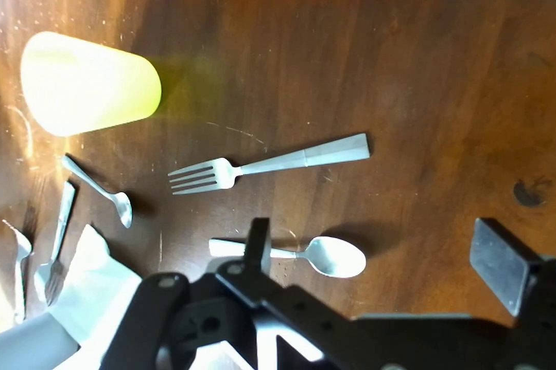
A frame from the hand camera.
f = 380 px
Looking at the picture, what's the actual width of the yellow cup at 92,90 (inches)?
Roughly 2.9 inches
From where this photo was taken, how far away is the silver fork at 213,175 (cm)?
Roughly 34.8 centimetres
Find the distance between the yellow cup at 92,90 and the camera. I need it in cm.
Roughly 28.6 centimetres
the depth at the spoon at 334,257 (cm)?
Roughly 31.2 centimetres
